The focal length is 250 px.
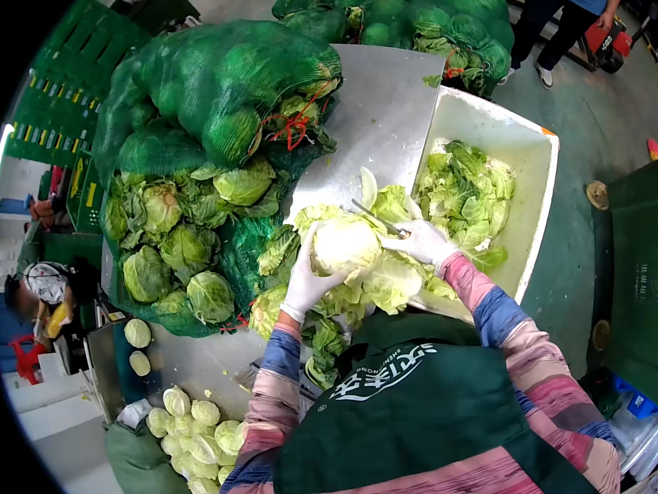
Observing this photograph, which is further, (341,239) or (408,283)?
(408,283)

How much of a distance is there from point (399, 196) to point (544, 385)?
448 mm

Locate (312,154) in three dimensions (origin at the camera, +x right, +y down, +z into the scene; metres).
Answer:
(-0.047, -0.233, 0.610)

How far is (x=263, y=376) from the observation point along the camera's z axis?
1.160ft

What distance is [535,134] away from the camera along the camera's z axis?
0.526 meters

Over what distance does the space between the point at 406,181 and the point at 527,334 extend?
41.2 cm

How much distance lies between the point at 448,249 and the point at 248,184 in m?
0.440

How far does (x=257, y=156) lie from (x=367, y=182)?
0.266m

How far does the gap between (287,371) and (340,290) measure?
0.202 meters

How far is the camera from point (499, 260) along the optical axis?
27.41 inches

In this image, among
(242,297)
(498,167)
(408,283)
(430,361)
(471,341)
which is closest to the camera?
(430,361)

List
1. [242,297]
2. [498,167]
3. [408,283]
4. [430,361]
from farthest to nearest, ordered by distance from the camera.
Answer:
[498,167] > [242,297] > [408,283] > [430,361]

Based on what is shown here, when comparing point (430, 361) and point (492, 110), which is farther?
point (492, 110)

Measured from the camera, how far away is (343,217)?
46.9cm

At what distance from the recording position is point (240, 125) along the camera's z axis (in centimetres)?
42.3

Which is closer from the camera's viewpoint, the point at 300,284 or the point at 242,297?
the point at 300,284

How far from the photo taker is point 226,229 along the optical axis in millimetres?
684

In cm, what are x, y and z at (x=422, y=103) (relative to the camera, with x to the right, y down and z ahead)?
(22.9, -37.4, 54.0)

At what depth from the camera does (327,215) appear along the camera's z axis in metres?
0.570

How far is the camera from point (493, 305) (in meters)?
0.302

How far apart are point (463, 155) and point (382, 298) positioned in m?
0.728

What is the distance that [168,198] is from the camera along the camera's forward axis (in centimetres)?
53.3

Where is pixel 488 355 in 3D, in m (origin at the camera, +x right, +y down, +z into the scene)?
(0.177, 0.125, 0.225)
